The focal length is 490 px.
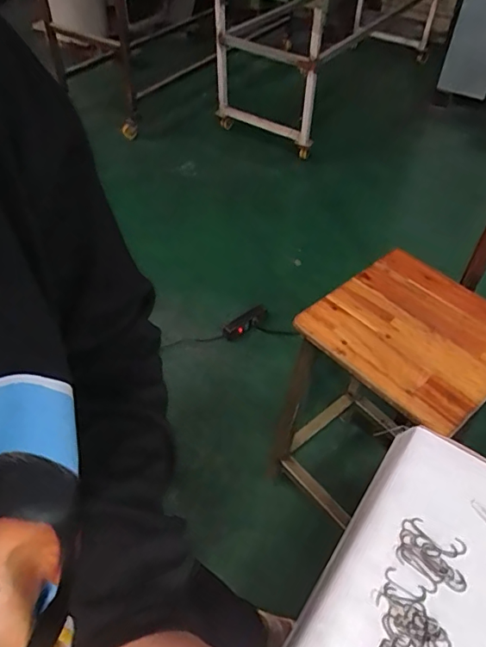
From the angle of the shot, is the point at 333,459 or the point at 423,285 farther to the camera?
the point at 333,459

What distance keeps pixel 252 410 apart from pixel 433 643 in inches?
40.10

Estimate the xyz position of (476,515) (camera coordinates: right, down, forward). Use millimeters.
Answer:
(212, 175, 450)

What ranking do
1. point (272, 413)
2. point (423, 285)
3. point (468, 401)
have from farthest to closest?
point (272, 413) > point (423, 285) > point (468, 401)

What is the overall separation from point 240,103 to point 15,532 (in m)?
2.329

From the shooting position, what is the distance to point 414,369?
752 mm

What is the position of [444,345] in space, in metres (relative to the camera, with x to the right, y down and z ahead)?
(0.326, 0.036, 0.803)

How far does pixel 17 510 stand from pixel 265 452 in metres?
1.114

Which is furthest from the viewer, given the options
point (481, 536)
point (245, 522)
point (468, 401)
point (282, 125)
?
point (282, 125)

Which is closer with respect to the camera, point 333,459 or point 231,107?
point 333,459

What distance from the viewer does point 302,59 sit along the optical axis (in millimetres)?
1924

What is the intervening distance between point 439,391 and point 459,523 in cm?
32.0

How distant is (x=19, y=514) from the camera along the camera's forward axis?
0.237m

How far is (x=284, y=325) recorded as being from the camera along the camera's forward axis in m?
1.747

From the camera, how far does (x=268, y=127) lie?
2244mm

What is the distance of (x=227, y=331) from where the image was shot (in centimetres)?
153.5

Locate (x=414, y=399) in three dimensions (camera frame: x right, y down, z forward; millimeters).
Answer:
(251, 112, 727)

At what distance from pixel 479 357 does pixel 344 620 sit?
1.716 ft

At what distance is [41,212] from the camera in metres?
0.255

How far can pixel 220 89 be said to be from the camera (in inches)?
90.43

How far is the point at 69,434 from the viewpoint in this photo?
24.0cm

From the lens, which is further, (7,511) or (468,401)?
(468,401)

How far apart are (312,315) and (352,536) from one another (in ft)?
1.471
